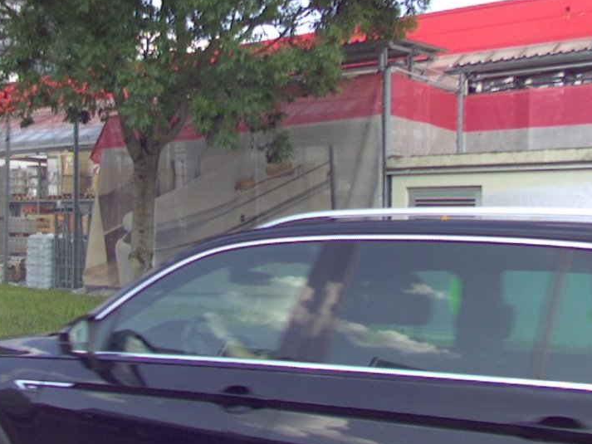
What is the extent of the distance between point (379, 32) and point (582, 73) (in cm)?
506

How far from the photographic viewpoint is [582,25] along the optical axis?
27.1m

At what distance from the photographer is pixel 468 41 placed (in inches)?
1140

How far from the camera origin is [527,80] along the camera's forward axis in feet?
53.6

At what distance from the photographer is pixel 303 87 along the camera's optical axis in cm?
1063

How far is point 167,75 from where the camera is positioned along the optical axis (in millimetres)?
9950

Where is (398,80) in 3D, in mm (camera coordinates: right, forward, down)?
(1679, 14442, -2310)

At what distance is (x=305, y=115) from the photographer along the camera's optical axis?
580 inches

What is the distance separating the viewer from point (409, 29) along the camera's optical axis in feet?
45.1

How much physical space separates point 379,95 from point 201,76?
4.15m

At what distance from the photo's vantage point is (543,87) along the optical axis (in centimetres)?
1592

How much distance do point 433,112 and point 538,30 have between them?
545 inches

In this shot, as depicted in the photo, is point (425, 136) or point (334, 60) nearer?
point (334, 60)

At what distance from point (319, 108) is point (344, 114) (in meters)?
0.51

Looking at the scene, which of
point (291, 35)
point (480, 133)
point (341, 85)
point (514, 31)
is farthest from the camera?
point (514, 31)

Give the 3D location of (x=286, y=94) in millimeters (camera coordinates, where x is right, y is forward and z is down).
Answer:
(-129, 10173, -1505)

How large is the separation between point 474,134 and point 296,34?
600 centimetres

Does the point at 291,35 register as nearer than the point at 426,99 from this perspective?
Yes

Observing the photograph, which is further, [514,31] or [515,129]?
[514,31]

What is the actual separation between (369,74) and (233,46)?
3589 millimetres

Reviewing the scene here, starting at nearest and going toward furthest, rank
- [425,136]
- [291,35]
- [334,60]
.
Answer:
1. [334,60]
2. [291,35]
3. [425,136]

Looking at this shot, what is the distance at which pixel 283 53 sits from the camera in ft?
31.2

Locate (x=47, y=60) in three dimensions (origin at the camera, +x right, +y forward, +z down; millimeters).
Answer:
(-3425, 11068, -2184)
